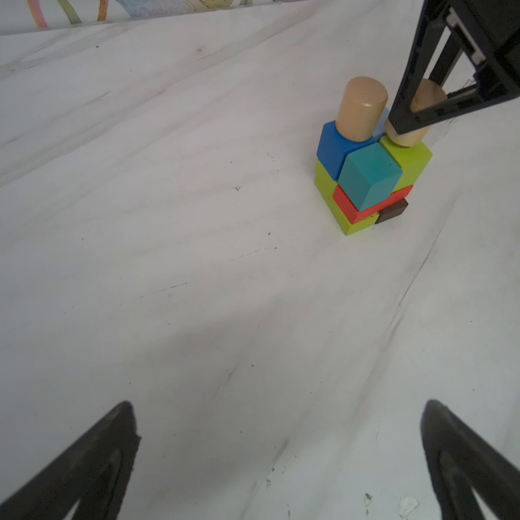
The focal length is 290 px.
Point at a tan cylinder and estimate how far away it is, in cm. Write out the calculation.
Pixel: (366, 92)
Edges: (341, 103), (381, 115)
Size in the image = sqrt((381 - 341)^2 + (115 - 103)^2) = 42 px
Real size ≈ 2.8 cm
Depth = focal length * real size / size in the image = 290 * 2.8 / 42 = 19.3 cm
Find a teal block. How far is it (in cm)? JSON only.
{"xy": [372, 172], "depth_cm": 20.7}
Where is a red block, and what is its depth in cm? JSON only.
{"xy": [354, 215], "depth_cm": 23.2}
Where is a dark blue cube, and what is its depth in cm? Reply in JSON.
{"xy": [334, 147], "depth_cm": 22.3}
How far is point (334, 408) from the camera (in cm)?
19.3
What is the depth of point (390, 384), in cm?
20.2
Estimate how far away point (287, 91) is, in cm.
33.3
